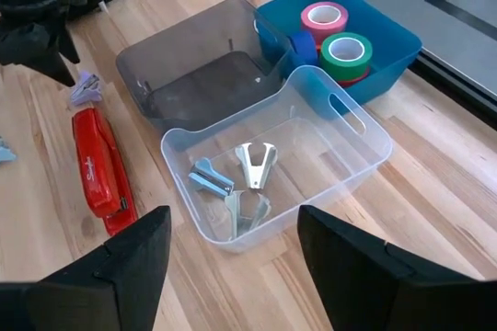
The arm's lateral step to align the jaws with the blue bin at (396,42) is 21.6 centimetres right.
The metal staple remover at (255,171) lies roughly 24.2 centimetres from the fingertips.
Moving straight along its axis, the tool tip reaches the level of the blue bin at (396,42) after 29.5 centimetres.
In the end effector frame, the vertical misalignment between the approach axis and the blue bin at (396,42) is 7.0 centimetres up.
